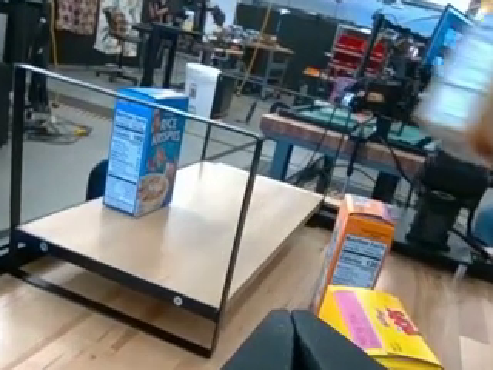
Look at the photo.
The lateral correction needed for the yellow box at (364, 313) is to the right.
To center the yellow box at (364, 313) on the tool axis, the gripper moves 4.6 cm right and 6.0 cm down.
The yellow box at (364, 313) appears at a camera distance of 24.9 cm.
